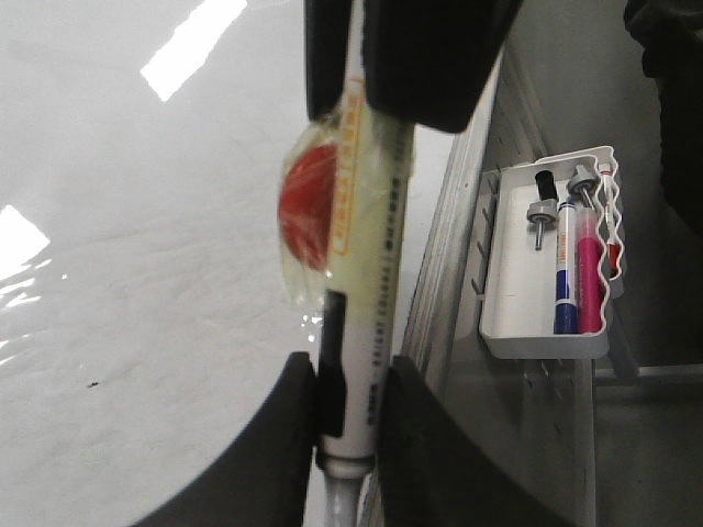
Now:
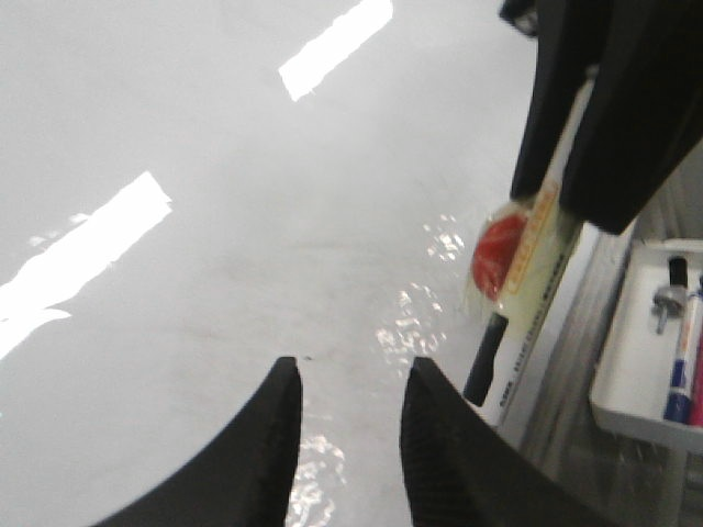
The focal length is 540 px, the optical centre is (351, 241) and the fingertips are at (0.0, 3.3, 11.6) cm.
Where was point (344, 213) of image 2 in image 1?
[137, 193]
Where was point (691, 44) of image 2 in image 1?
out of view
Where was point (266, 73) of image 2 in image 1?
[21, 46]
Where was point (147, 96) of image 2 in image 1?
out of view
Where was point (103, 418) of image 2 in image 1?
out of view
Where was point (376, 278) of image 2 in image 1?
[186, 262]
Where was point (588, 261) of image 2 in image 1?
[440, 192]
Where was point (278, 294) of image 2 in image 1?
[47, 313]
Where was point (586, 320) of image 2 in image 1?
[444, 251]
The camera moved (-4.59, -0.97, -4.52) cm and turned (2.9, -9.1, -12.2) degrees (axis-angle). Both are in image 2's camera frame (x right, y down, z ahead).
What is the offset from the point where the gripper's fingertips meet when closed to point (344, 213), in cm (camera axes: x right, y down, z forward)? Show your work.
Match in image 1: (137, 193)
Lens distortion: small
Without the rotation = (137, 193) rotated by (-2.9, 9.1, 12.2) degrees = (242, 189)
Disparity in x = 242 - 344 = -102 px
Pixels from centre = 242 - 351 = -109 px
Depth = (focal length * move right - pixels from centre * move ahead) / disparity = (540 * (-4.59) - (-109) * (-4.52)) / (-102) = (-2478.6 - 492.68) / (-102) = -2971.28 / (-102) = 29.1 cm
Right of the camera = (x - centre x) * depth / focal length = (344 - 351) * 29.1 / 540 = -0.4 cm
Down from the camera = (y - centre y) * depth / focal length = (213 - 241) * 29.1 / 540 = -1.5 cm
From the fingertips = (right, down, depth) - fingertips = (-0.4, -1.5, 29.1) - (0.0, 3.3, 11.6) = (-0.4, -4.8, 17.5) cm
Between the fingers? no
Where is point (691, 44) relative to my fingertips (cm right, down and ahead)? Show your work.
Match in image 1: out of view, so can't triangulate
Depth by eye ≈ 14.0 cm
Right of the camera = (x - centre x) * depth / focal length = (691 - 351) * 14.0 / 540 = 8.8 cm
Down from the camera = (y - centre y) * depth / focal length = (44 - 241) * 14.0 / 540 = -5.1 cm
From the fingertips = (right, down, depth) - fingertips = (8.8, -5.1, 14.0) - (0.0, 3.3, 11.6) = (8.8, -8.4, 2.4) cm
Between the fingers? no
